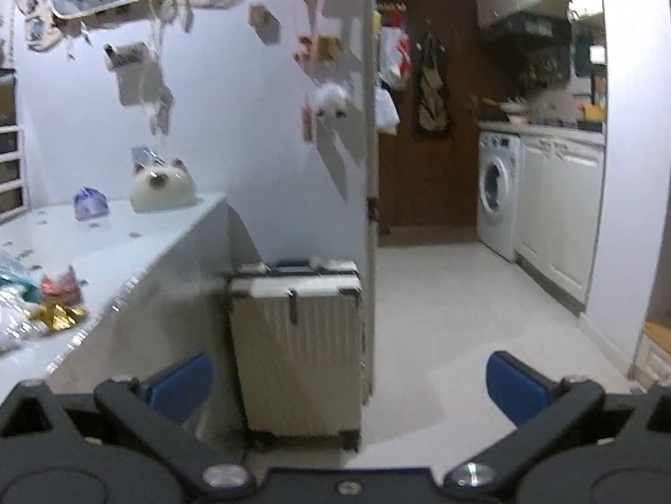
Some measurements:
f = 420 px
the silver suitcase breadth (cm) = 34.7
